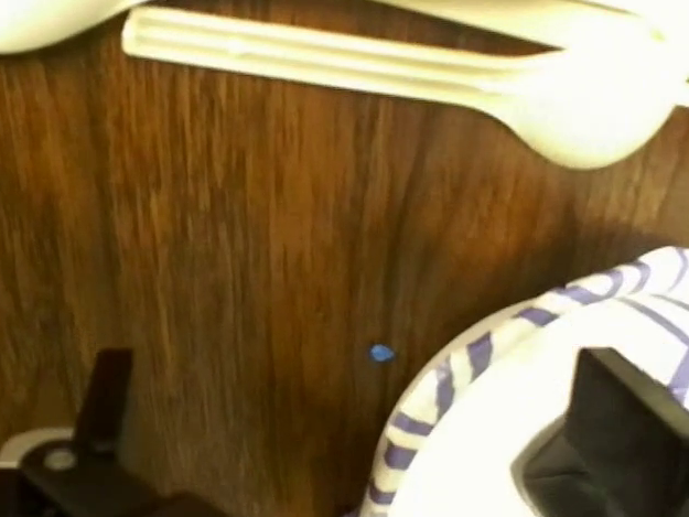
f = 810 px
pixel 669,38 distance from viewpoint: 21.9 cm.
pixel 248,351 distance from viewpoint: 20.8 cm.
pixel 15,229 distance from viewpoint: 16.6 cm.
